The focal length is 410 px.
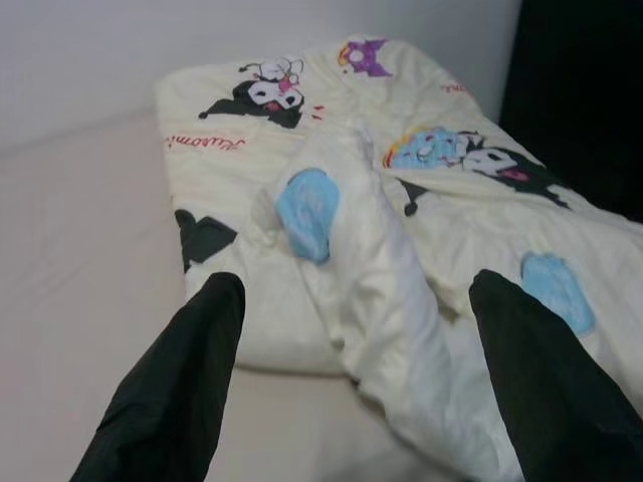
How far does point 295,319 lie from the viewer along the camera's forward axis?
425 mm

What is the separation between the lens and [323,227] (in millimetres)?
381

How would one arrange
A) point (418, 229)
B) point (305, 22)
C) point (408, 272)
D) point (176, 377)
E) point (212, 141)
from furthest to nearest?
point (305, 22)
point (212, 141)
point (418, 229)
point (408, 272)
point (176, 377)

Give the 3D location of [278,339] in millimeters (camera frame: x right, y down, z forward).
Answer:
(-48, 104, 428)

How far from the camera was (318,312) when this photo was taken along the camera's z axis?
41.6 centimetres

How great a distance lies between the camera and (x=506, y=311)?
0.293ft

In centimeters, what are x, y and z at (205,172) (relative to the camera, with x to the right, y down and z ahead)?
(-19.7, -11.3, 68.0)

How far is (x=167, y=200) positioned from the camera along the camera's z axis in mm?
706

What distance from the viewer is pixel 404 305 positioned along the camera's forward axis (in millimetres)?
334

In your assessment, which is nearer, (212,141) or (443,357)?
(443,357)

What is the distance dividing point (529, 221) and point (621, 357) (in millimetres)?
169

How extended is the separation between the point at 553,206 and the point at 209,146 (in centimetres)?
55.4

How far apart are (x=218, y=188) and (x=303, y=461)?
1.338 ft

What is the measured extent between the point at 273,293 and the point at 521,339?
0.37 metres

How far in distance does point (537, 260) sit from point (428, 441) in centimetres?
22.8

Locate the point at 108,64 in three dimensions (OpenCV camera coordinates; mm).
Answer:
(-454, -368, 857)

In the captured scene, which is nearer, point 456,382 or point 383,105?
point 456,382

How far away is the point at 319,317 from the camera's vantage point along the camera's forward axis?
42.0 centimetres

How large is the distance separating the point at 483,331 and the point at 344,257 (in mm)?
265

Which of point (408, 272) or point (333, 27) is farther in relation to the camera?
point (333, 27)

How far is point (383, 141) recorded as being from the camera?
2.320 feet

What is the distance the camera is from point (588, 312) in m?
0.41

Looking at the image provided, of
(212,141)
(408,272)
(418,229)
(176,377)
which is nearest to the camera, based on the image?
(176,377)
